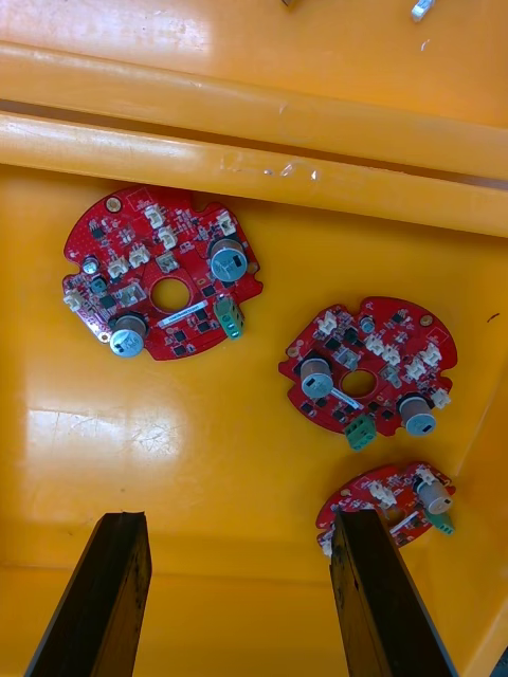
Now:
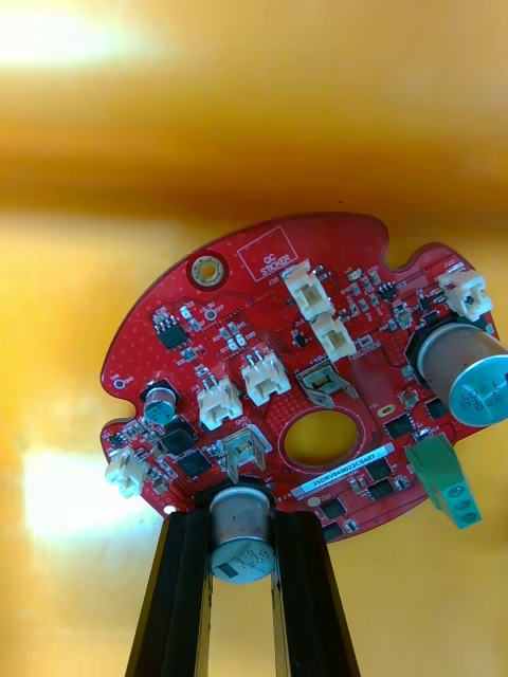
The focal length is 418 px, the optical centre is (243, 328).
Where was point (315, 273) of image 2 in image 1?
[161, 209]
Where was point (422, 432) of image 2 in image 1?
[221, 295]
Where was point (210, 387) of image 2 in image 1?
[114, 260]
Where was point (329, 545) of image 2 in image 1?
[179, 358]
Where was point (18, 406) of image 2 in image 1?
[22, 266]
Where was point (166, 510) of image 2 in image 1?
[93, 326]
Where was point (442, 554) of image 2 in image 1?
[241, 371]
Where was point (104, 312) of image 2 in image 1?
[67, 221]
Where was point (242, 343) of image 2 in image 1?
[129, 239]
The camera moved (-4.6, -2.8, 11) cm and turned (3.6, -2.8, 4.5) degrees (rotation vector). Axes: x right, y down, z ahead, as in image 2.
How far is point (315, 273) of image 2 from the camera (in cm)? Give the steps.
In image 1: (161, 209)
Lens distortion: small
With the camera's turn undone = (161, 209) rotated by (-3.6, 2.8, -4.5) degrees = (175, 244)
Disparity in x = 175 − 315 = -140 px
Pixels from centre = 175 − 243 = -68 px
Depth = (focal length × move right − pixels from centre × move ahead) ÷ disparity = (418 × (-4.6) − (-68) × 11) ÷ (-140) = (-1922.8 − (-748)) ÷ (-140) = -1174.8 ÷ (-140) = 8.4 cm
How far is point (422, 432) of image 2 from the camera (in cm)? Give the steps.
In image 1: (221, 295)
Lens distortion: small
With the camera's turn undone = (221, 295) rotated by (-3.6, 2.8, -4.5) degrees = (240, 322)
Disparity in x = 240 − 422 = -182 px
Pixels from centre = 240 − 243 = -3 px
Depth = (focal length × move right − pixels from centre × move ahead) ÷ disparity = (418 × (-4.6) − (-3) × 11) ÷ (-182) = (-1922.8 − (-33)) ÷ (-182) = -1889.8 ÷ (-182) = 10.4 cm
